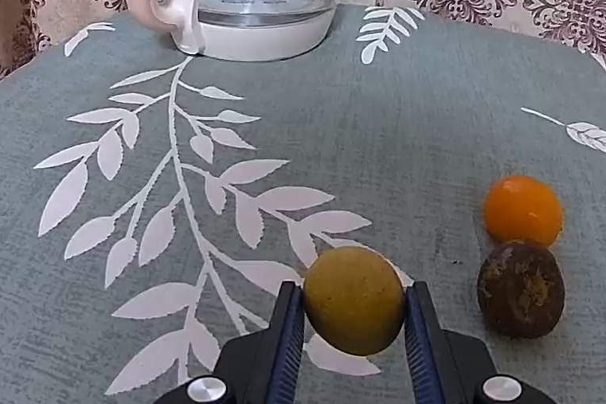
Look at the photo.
Could you tell me whether the yellow-green fruit seen at (353, 311) would fit into a gap 3.5 centimeters wide? (yes/no) Answer: Yes.
please estimate depth for the yellow-green fruit seen at (353, 311) Answer: About 11.3 centimeters.
Estimate depth: the dark brown fruit seen at (517, 289). Answer: About 18.8 centimeters.
How far is the yellow-green fruit seen at (353, 311) away from the dark brown fruit seen at (517, 289)? Answer: About 10.1 centimeters.
